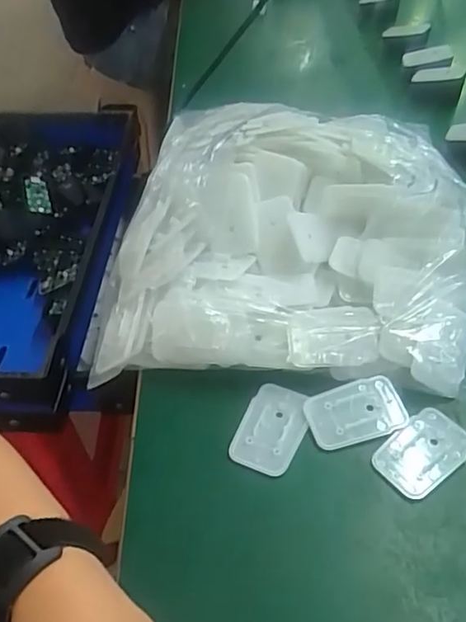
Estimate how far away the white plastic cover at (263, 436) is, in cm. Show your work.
Edge pixels: (291, 389), (252, 469)
Actual size ~ 6.4 cm
Size in the image = sqrt((291 - 252)**2 + (469 - 389)**2) = 89 px
Focal length ~ 550 px
Distance from the camera = focal length * actual size / size in the image = 550 * 6.4 / 89 = 39.6 cm
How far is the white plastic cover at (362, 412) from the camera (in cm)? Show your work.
Edge pixels: (311, 430), (400, 397)
Actual size ~ 6.9 cm
Size in the image = sqrt((400 - 311)**2 + (430 - 397)**2) = 95 px
Distance from the camera = focal length * actual size / size in the image = 550 * 6.9 / 95 = 39.9 cm
